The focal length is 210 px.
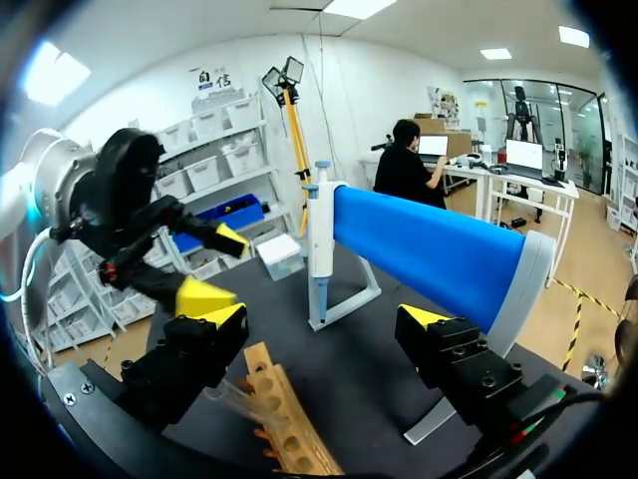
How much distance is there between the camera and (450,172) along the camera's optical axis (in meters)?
1.41

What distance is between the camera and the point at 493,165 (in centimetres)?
116.8

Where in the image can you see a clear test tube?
(234, 400)

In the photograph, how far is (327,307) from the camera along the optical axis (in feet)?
1.43

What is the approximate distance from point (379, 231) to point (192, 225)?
0.19m

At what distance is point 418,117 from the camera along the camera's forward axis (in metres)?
2.94

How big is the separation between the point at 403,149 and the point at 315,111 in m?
1.38

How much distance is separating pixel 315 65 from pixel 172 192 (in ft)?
7.25

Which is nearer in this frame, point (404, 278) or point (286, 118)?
point (404, 278)

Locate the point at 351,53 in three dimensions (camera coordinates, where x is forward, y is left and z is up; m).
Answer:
(2.186, -0.402, 2.570)

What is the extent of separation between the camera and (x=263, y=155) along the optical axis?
204.9cm

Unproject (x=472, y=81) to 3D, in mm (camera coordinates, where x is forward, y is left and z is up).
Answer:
(3230, -3749, 3814)

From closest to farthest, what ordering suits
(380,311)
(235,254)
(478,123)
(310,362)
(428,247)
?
(428,247), (235,254), (310,362), (380,311), (478,123)

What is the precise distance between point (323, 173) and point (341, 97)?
107.42 inches

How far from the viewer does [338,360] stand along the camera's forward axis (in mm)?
310

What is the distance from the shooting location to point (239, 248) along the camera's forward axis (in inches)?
8.37

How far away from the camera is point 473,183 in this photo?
10.043ft

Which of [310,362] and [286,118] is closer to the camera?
[310,362]
